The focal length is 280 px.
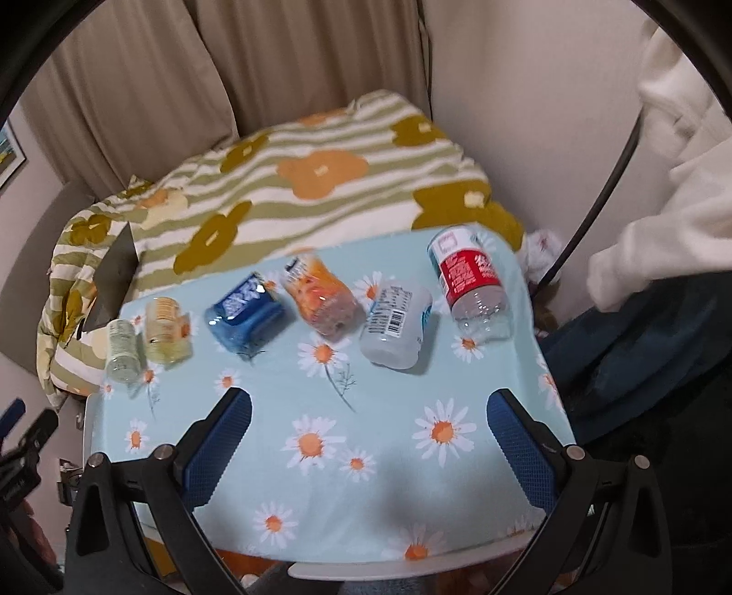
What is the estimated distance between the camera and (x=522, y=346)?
26.7cm

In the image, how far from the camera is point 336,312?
0.296 meters

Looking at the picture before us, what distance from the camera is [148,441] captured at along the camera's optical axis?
10.79 inches

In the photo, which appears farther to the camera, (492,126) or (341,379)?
(492,126)

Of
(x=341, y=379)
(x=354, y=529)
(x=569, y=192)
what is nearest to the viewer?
(x=354, y=529)

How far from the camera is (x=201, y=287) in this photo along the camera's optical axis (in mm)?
395

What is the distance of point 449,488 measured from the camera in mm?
224

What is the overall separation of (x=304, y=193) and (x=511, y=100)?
704mm

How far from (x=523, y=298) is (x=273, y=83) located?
144.9cm

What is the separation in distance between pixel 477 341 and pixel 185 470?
29.5 centimetres

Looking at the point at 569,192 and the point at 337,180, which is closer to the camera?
the point at 569,192

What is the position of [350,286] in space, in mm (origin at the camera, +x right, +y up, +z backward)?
(-21, 33, -356)

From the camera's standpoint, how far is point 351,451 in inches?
10.11

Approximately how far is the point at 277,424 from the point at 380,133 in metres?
1.005

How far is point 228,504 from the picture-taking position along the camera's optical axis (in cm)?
23.1

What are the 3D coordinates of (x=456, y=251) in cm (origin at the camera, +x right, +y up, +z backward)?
(9.8, 6.6, -29.1)

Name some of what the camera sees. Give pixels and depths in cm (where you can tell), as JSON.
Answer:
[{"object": "white garment", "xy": [677, 183]}, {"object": "orange cup", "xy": [320, 295], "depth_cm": 28.2}]

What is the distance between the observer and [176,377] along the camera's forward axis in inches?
12.62
